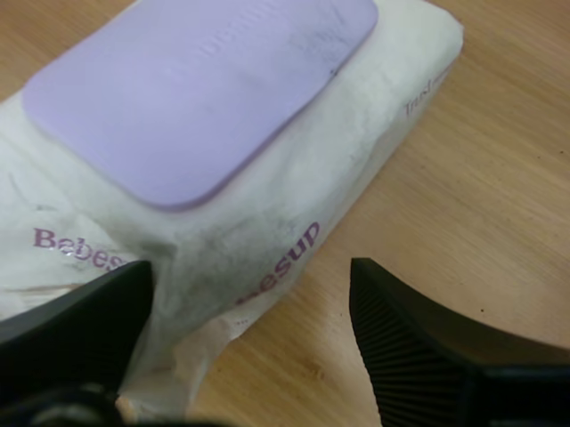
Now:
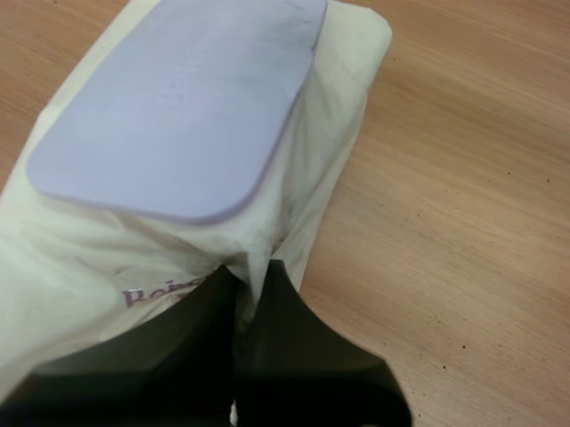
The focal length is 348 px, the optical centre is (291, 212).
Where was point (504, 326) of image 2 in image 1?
[526, 299]
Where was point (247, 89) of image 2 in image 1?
[311, 32]
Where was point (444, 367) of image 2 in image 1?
hidden
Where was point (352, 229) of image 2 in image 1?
[390, 187]
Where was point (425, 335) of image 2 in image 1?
[445, 294]
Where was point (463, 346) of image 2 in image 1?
[481, 310]
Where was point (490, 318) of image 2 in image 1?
[513, 289]
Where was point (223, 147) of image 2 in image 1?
[284, 83]
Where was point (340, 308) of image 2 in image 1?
[368, 257]
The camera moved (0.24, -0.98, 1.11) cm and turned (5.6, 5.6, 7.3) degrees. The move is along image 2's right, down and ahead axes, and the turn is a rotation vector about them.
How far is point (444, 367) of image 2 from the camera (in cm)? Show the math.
In image 1: hidden, so can't triangulate
Depth ≈ 15.6 cm
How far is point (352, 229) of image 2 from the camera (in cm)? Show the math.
In image 1: (390, 187)
Lens distortion: small
With the camera's turn undone = (390, 187) rotated by (-5.6, -5.6, -7.3) degrees = (352, 211)
Shift in y = 211 - 229 = -18 px
Pixels from centre = 211 - 212 = -1 px
Depth = (focal length * move down - pixels from centre * move ahead) / shift = (348 * (-0.98) - (-1) * 1.11) / (-18) = (-341.04 - (-1.11)) / (-18) = -339.93 / (-18) = 18.9 cm
